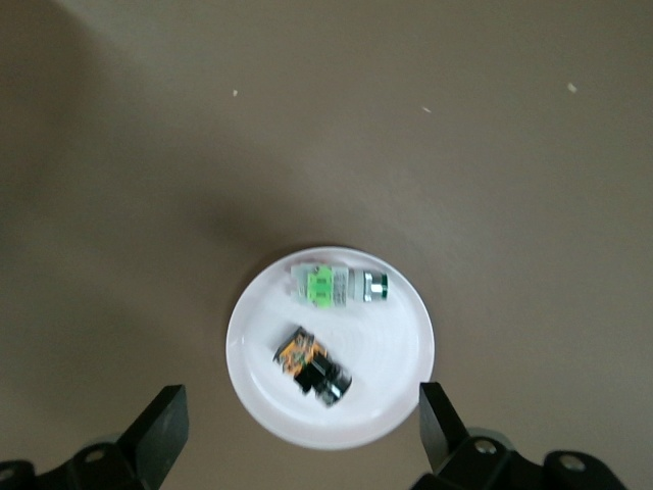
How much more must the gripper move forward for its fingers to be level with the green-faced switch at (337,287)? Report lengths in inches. 6.6 inches
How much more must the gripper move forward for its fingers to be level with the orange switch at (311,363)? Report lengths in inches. 6.6 inches
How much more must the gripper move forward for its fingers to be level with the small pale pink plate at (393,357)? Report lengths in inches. 7.6 inches
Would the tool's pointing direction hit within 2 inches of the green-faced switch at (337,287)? yep
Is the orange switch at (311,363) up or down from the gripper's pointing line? down
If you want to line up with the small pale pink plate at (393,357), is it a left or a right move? right
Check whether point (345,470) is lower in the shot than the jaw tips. yep
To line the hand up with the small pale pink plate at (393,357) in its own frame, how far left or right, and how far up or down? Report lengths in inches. right by 2.8 inches, down by 2.6 inches
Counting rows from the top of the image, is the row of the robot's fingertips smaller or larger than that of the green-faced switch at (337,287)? larger
